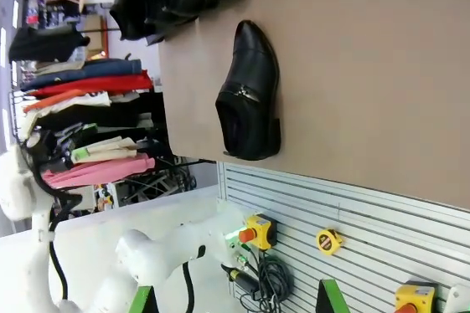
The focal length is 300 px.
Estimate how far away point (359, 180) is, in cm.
43.9
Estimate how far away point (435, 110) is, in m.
0.309
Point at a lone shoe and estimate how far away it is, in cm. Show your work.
Position in the image: (249, 89)
Edge pixels: (219, 90), (276, 89)
Span in the image = √((276 - 219)² + (90 - 89)²) = 57 px
Real span ≈ 10.3 cm
Depth = focal length × real span / span in the image = 300 × 10.3 / 57 = 54.2 cm
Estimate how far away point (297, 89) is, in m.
0.497
